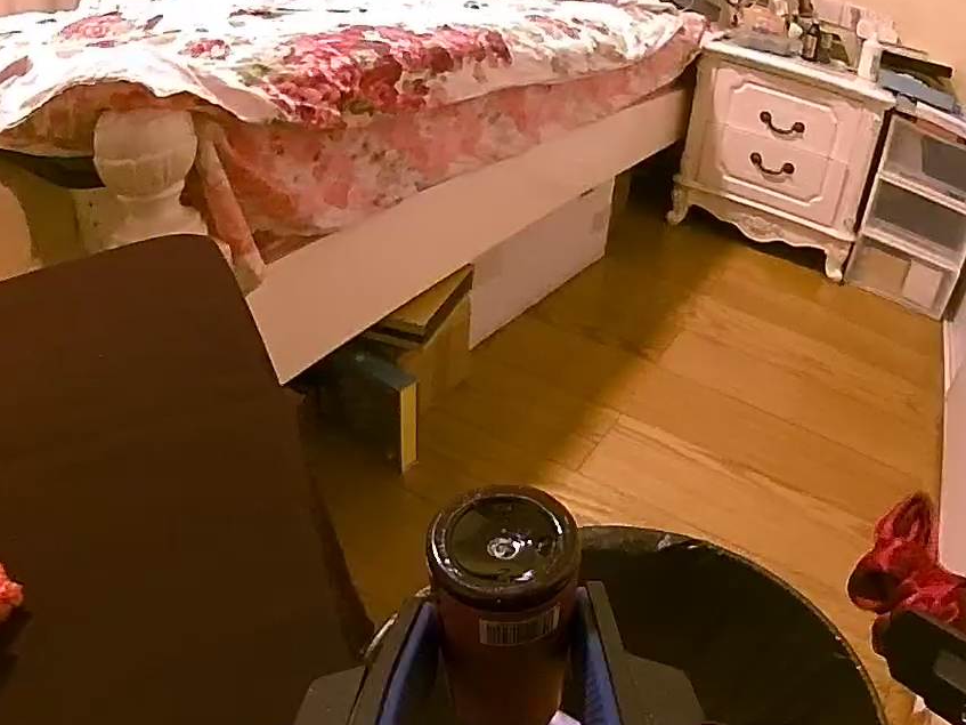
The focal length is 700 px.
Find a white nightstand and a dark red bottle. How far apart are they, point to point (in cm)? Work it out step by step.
White nightstand: at (779, 151), depth ≈ 162.7 cm
Dark red bottle: at (501, 548), depth ≈ 10.4 cm
Difference across the image ≈ 108.6 cm
Depth difference = 162.7 − 10.4 = 152.3 cm
Straight-line distance = √(difference across the image² + depth difference²) = √(108.6² + 152.3²) = 187.1 cm
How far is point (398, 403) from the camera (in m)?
1.006
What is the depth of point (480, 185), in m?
1.030
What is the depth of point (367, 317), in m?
0.940
